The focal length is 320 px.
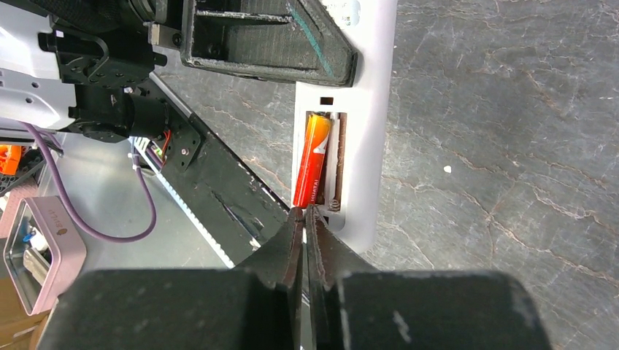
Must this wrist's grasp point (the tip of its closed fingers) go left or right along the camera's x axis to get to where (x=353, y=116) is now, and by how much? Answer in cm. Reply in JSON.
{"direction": "right", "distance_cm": 2.1}

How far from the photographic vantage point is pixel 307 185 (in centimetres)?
14.6

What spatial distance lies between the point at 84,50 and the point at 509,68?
34.9cm

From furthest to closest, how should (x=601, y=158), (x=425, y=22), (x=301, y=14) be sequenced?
1. (x=425, y=22)
2. (x=601, y=158)
3. (x=301, y=14)

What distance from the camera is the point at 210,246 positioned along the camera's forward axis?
45.8 cm

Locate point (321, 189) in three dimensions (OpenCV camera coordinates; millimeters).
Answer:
(6, 7, 149)

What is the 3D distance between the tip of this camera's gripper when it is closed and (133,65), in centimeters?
20.9

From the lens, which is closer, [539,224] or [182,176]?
[539,224]

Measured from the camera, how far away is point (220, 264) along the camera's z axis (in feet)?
1.473

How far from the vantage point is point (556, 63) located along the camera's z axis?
0.849 feet

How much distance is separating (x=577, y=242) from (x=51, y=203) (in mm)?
867

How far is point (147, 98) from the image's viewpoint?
469 millimetres

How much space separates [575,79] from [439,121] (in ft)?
0.347

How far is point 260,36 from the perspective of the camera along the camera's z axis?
14.4 cm

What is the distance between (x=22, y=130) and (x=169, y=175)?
1.344ft

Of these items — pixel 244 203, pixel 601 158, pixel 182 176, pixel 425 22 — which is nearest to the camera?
pixel 601 158

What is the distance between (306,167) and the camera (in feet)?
0.476

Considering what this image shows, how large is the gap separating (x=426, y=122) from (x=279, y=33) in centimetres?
21.6

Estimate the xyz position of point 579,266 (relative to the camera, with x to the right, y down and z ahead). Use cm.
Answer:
(22.1, 7.4, 25.4)

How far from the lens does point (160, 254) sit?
51.6 centimetres

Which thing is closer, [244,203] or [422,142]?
[422,142]

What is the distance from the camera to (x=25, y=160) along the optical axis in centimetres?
70.4

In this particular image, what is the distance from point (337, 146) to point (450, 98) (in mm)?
208

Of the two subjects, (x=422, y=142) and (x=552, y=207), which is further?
(x=422, y=142)

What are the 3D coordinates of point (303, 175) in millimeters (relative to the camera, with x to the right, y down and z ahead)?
(-2, 0, 147)

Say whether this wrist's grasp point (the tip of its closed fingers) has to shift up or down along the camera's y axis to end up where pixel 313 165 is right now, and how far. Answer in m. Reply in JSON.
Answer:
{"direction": "up", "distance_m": 0.022}

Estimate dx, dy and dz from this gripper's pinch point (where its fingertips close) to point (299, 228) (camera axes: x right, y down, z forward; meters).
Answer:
(-0.002, 0.001, -0.037)
